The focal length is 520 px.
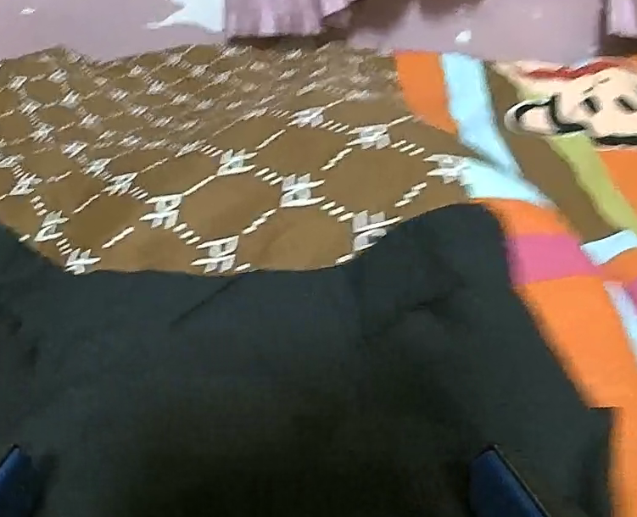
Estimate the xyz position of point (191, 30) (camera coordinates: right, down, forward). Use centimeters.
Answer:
(-24.3, -46.5, 95.6)

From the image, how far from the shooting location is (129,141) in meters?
0.557

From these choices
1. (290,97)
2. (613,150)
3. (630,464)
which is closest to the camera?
(630,464)

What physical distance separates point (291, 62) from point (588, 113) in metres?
0.462

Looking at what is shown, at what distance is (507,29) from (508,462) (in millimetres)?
1020

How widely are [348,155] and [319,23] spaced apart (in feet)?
1.889

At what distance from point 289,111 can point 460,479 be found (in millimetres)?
396

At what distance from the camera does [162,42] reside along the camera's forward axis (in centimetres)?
97.1

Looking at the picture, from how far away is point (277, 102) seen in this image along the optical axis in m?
0.497

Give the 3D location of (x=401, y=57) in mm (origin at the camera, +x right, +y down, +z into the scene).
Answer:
(132, -307, 748)

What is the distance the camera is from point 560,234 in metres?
0.308

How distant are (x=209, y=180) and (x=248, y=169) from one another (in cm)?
3.1

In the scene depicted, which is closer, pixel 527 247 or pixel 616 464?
pixel 616 464

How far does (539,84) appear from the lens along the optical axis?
29.78 inches

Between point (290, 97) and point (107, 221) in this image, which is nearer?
point (107, 221)

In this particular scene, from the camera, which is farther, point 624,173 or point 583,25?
point 583,25

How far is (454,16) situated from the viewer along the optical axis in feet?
2.999

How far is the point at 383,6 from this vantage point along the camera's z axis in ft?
2.980

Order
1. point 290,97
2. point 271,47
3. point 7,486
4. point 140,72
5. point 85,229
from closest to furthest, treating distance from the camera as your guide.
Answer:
point 7,486 → point 85,229 → point 290,97 → point 140,72 → point 271,47

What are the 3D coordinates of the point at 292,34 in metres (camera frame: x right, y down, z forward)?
(-0.039, -0.411, 0.892)

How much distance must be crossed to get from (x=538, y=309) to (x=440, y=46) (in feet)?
2.738

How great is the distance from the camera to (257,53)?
827mm

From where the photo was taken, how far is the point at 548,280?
27.4 cm
